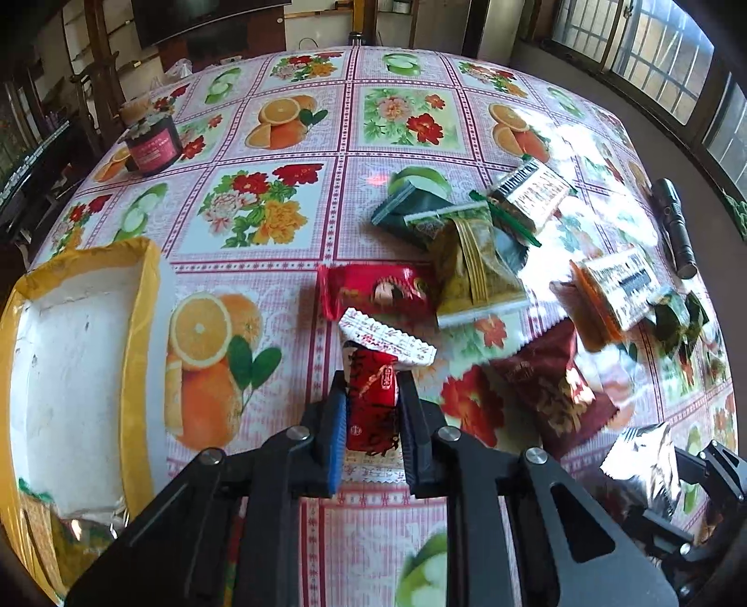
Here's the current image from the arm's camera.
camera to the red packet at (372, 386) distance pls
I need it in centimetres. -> 9.8 cm
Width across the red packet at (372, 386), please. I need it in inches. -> 0.7 in
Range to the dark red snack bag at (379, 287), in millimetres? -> 132 mm
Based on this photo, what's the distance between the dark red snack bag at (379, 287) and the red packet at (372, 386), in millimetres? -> 50 mm
